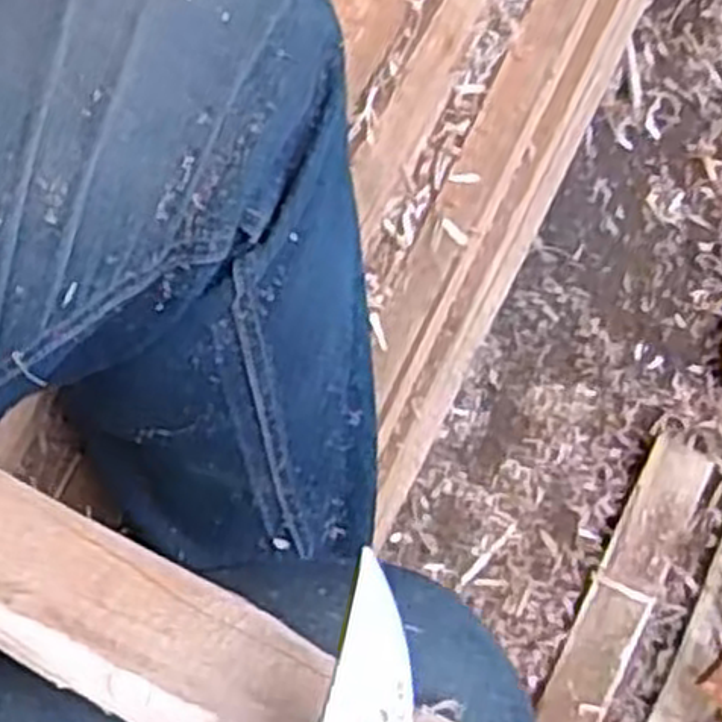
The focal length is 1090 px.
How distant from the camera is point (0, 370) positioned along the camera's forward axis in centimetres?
39.5

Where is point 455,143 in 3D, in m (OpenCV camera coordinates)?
(0.062, -0.143, 0.720)

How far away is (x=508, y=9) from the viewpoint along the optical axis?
2.372 ft

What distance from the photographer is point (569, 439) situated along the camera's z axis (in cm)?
93.9

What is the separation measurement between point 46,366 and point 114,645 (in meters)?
0.16

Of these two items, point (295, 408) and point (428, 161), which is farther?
point (428, 161)

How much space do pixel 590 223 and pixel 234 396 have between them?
53.4 centimetres

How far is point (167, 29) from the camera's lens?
0.37 meters

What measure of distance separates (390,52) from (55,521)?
1.461 feet

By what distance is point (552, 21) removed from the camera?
730 millimetres

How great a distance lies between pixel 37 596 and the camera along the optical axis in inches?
10.87

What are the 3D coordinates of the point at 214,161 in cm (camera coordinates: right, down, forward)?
(-5.3, -7.2, 39.4)

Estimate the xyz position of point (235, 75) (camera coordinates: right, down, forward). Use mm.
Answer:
(-44, -101, 384)

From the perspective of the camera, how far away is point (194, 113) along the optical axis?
0.38 metres

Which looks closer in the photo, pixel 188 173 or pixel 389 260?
pixel 188 173

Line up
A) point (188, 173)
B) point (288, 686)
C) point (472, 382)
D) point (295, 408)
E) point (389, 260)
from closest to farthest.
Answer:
point (288, 686)
point (188, 173)
point (295, 408)
point (389, 260)
point (472, 382)

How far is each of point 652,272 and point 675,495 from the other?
0.19 meters

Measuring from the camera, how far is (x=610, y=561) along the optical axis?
926 millimetres

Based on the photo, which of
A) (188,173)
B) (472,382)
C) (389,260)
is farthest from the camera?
(472,382)

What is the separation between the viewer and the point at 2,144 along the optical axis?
364mm

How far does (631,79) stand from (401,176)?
0.33 meters

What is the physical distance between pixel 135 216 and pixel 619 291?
625 millimetres
